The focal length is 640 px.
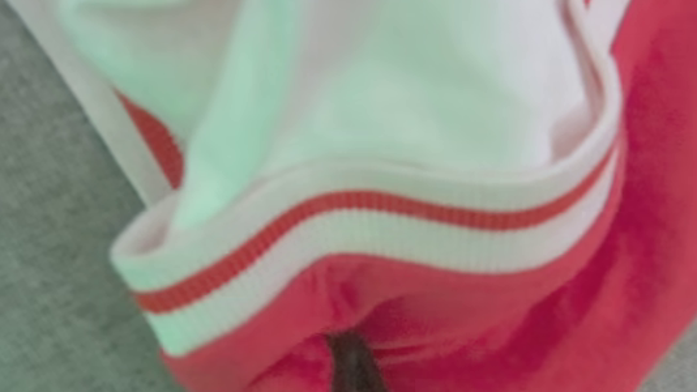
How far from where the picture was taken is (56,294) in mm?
83

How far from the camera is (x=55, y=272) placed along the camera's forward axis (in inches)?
3.28

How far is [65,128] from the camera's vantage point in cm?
8.6

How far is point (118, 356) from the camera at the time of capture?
0.279ft

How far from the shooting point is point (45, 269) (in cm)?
8.3

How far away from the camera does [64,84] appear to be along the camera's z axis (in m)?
0.087

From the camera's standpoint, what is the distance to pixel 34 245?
0.272 ft

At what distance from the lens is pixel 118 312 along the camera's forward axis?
0.086 metres

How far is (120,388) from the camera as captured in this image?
8.5 centimetres
